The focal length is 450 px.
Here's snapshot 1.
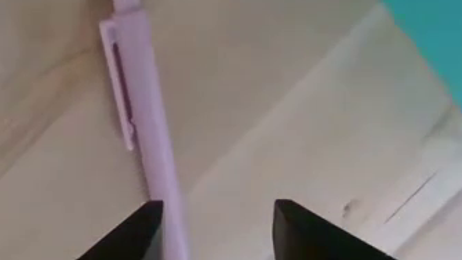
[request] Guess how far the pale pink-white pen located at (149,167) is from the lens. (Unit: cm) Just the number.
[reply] 14.2
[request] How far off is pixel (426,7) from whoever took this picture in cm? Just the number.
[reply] 14.6
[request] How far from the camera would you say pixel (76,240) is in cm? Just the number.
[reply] 14.0
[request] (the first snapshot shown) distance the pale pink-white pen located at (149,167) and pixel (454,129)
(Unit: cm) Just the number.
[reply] 12.3
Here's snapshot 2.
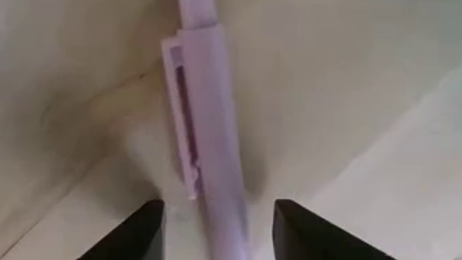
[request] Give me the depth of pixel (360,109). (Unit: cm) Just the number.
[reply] 11.9
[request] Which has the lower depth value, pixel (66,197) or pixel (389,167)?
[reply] pixel (66,197)
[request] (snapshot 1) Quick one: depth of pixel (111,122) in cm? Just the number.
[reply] 13.3
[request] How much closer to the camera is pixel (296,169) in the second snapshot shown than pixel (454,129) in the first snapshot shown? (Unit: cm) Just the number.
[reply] 6.7
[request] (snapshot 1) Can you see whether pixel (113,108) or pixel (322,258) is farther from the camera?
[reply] pixel (113,108)
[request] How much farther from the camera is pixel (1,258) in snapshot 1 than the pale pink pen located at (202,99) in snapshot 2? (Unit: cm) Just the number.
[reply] 3.1
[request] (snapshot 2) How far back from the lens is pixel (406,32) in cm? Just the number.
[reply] 11.5
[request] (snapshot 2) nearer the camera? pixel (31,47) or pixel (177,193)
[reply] pixel (31,47)
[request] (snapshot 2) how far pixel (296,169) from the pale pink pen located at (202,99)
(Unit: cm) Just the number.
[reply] 3.4
